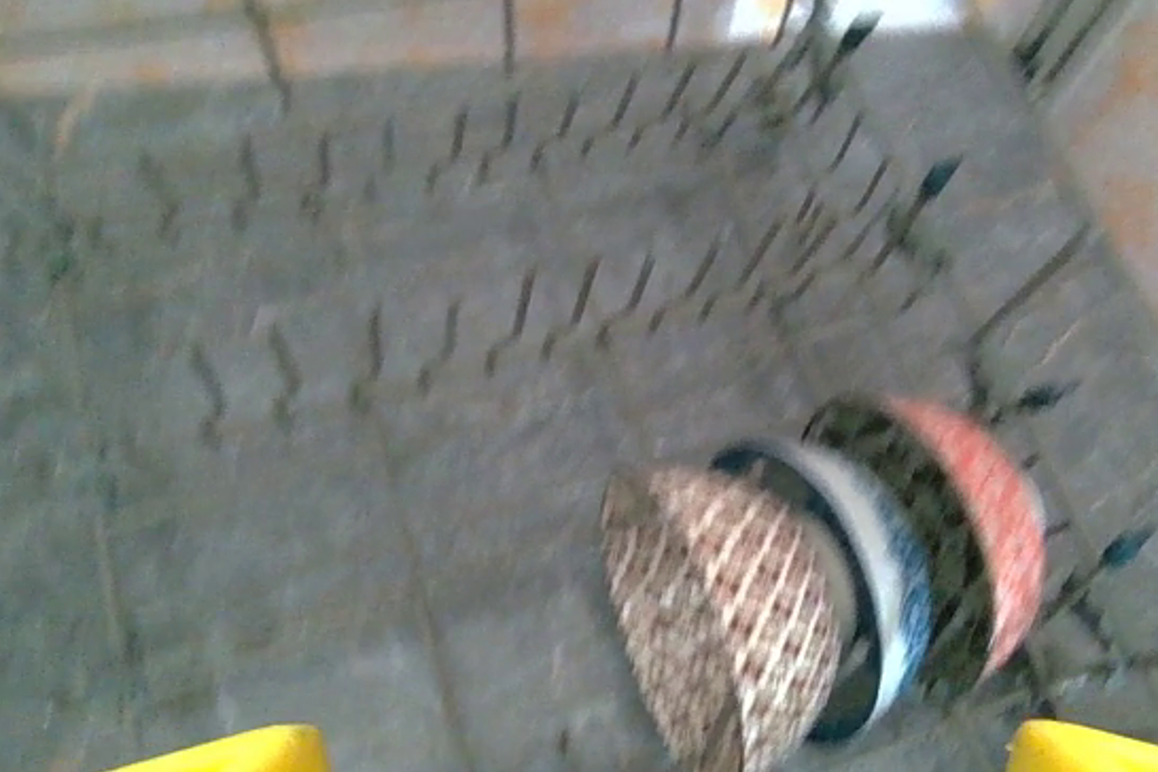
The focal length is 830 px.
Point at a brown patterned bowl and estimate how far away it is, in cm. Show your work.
Pixel: (715, 575)
Opposite edges: (685, 470), (770, 768)
Apparent size = sqrt((770 - 685)^2 + (768 - 470)^2) = 310 px
Actual size: about 9.6 cm
Distance = focal length * actual size / apparent size = 830 * 9.6 / 310 = 25.7 cm
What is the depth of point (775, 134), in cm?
48.9
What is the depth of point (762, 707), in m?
0.24
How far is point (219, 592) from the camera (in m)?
0.35
